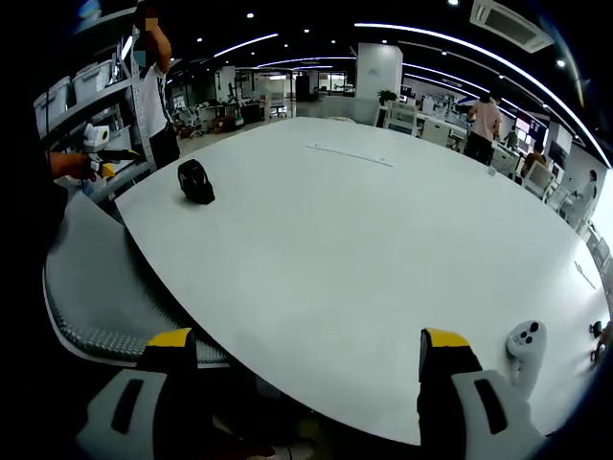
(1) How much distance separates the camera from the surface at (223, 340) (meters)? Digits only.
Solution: 0.185
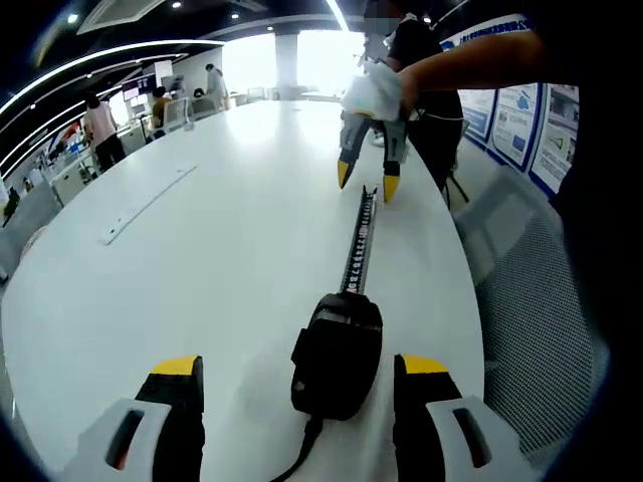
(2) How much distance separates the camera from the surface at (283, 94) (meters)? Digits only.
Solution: 3.942
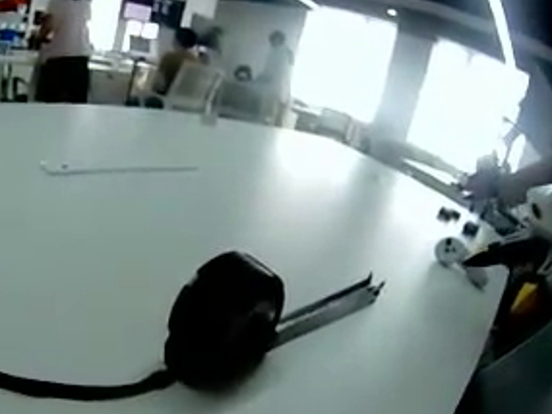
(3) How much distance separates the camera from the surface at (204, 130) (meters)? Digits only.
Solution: 1.209
